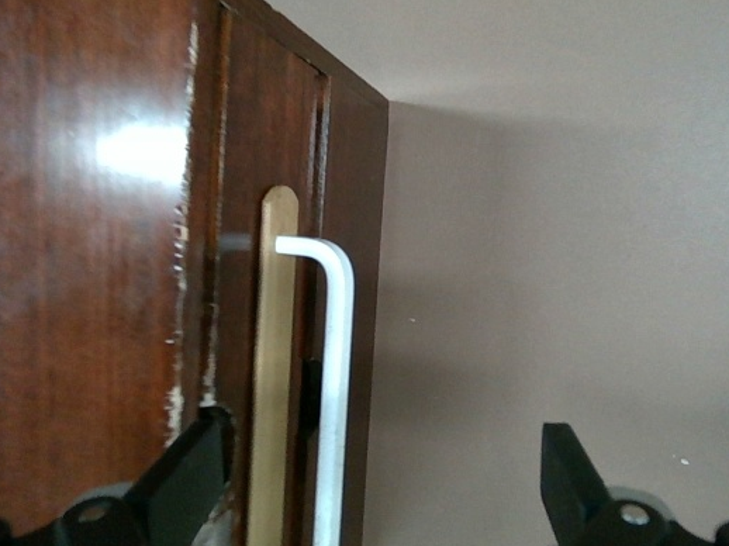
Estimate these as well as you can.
Is the white handle less than 20 cm from where the fingers end?
yes
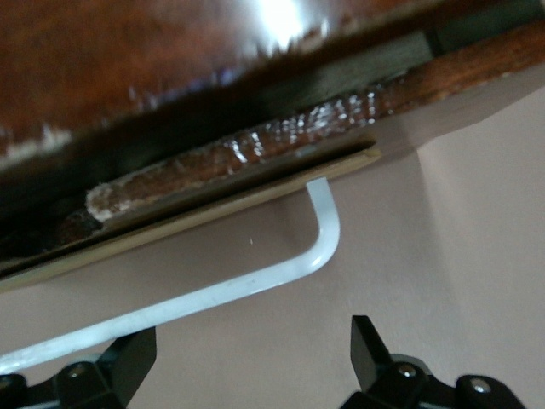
Is the white handle less than 14 cm from where the fingers end?
yes
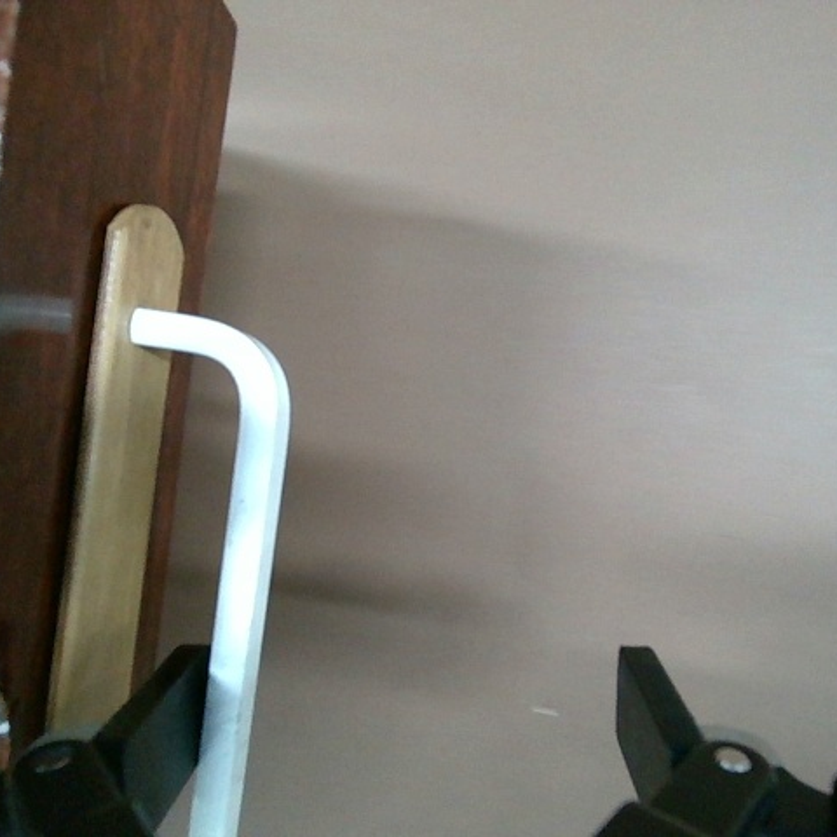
Is the white handle less than 10 cm from where the fingers end?
yes
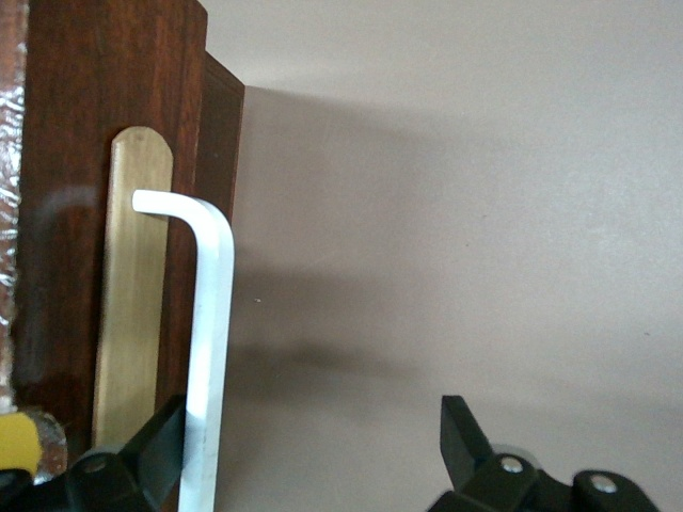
Is the white handle less than 20 cm from where the fingers end?
yes
